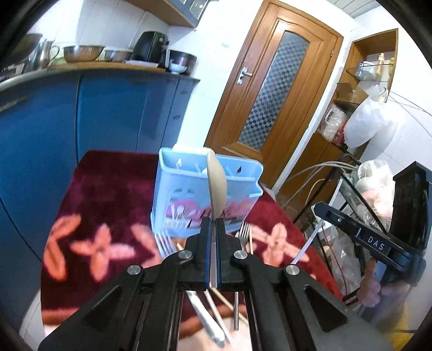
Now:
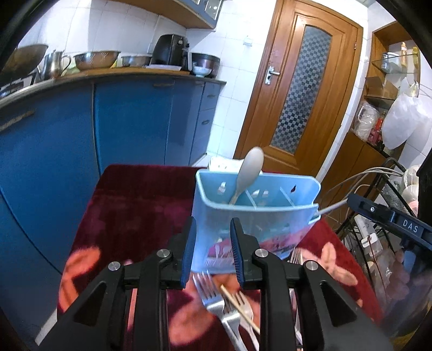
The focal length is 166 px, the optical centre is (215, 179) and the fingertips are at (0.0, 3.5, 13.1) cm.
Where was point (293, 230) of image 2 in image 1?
[236, 200]
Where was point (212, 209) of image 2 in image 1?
[168, 173]
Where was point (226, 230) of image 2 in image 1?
[177, 192]
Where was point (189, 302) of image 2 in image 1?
[152, 257]
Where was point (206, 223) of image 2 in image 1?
[163, 186]
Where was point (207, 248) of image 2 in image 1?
[165, 208]
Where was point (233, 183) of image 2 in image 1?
[188, 159]
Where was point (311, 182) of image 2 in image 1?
[255, 166]
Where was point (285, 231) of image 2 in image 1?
[228, 199]
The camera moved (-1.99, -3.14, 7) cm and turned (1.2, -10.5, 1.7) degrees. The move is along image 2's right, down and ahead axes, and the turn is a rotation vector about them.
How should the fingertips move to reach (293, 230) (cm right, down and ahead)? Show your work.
Match in image 1: (236, 200)
Lens distortion: too large to triangulate
Estimated depth ≈ 20.0 cm
Right of the camera ≈ 10.6 cm
Down from the camera ≈ 6.9 cm
Offset = (right, down, depth) − fingertips = (10.6, 6.9, 20.0) − (0.0, 3.5, 13.1) = (10.6, 3.4, 6.9) cm
Between the fingers? no
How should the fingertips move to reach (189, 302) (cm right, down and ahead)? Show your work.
Match in image 1: (152, 257)
Lens distortion: too large to triangulate
Estimated depth ≈ 17.4 cm
Right of the camera ≈ -3.4 cm
Down from the camera ≈ 16.2 cm
Offset = (right, down, depth) − fingertips = (-3.4, 16.2, 17.4) − (0.0, 3.5, 13.1) = (-3.4, 12.7, 4.3) cm
Between the fingers? no
